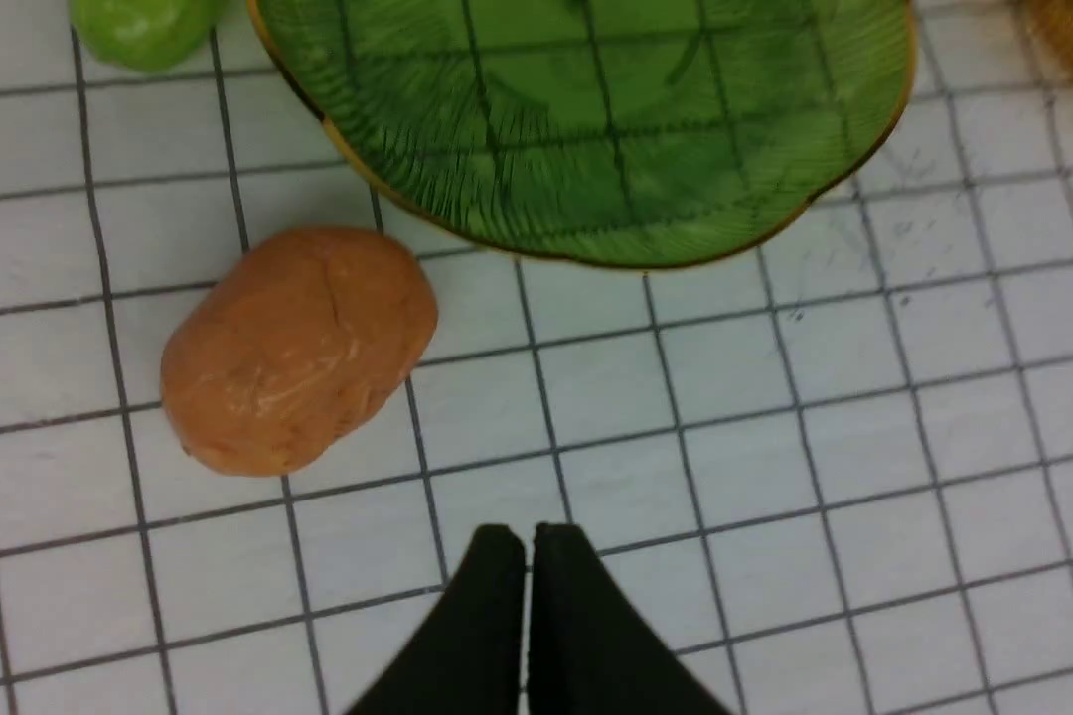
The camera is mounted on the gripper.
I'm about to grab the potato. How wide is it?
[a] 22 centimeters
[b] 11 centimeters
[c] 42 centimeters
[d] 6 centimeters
d
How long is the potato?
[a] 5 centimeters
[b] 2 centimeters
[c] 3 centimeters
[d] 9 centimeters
d
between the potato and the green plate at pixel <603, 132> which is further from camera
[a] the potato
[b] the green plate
b
